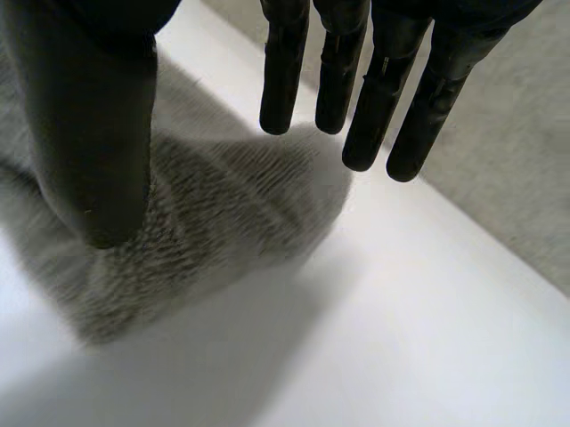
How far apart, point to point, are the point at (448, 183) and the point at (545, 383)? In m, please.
~0.311 meters
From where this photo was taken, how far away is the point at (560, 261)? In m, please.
~0.521 meters
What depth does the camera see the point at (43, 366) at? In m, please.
~0.203 meters
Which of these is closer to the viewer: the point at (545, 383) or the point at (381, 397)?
The point at (381, 397)
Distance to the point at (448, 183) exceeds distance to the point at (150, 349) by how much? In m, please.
~0.348 meters
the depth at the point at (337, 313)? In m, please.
~0.323 meters
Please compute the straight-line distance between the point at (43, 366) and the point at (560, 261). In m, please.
~0.642 meters
